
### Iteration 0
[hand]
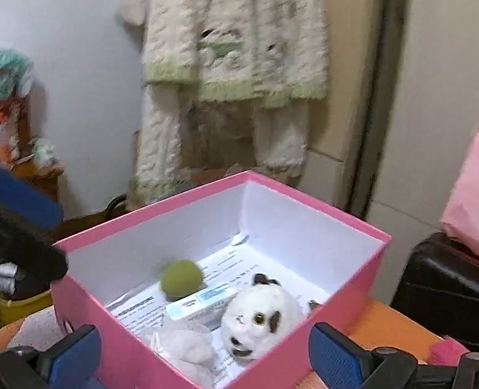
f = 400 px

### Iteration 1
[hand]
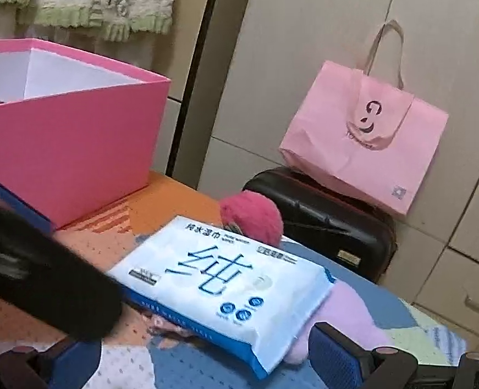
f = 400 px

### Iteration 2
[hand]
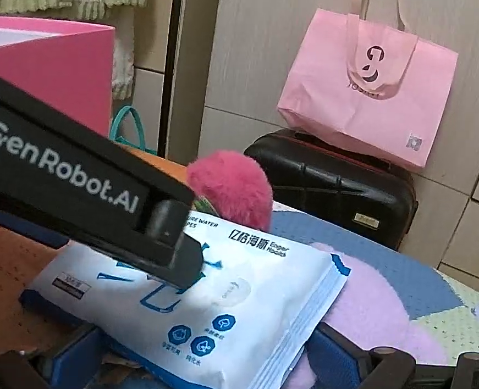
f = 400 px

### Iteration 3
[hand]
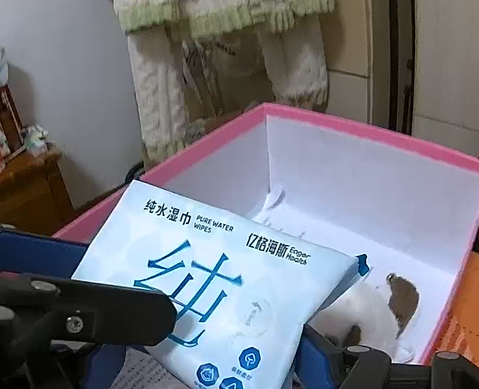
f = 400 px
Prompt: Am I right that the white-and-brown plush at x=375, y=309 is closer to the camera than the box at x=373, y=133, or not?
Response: Yes.

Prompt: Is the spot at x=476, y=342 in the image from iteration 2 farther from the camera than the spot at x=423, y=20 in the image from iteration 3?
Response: No.

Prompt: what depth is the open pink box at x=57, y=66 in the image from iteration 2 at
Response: 231 millimetres.

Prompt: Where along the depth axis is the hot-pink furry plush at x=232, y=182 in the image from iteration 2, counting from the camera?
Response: 211 millimetres.

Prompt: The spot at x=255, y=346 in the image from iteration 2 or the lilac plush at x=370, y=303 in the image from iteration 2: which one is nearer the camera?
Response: The spot at x=255, y=346 in the image from iteration 2.

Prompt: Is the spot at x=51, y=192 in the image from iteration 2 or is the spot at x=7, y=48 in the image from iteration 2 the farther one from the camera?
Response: The spot at x=7, y=48 in the image from iteration 2.

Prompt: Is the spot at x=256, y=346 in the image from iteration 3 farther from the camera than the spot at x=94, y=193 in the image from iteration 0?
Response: No.

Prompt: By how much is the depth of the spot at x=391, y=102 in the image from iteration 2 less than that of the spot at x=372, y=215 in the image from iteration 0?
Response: 440 millimetres.

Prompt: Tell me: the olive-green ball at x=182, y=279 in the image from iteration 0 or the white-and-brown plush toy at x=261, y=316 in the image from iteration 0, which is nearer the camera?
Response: The white-and-brown plush toy.

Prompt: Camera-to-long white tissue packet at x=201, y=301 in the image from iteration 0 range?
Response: 388 millimetres.

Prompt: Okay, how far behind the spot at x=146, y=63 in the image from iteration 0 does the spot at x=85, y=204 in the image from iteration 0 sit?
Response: 687 millimetres.

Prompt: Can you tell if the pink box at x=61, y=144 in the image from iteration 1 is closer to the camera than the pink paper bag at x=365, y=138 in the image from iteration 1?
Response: Yes.

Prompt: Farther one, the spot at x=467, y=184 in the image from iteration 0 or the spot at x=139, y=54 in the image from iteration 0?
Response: The spot at x=139, y=54 in the image from iteration 0.

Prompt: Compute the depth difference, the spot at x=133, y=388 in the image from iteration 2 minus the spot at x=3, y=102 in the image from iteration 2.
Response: 87 millimetres.

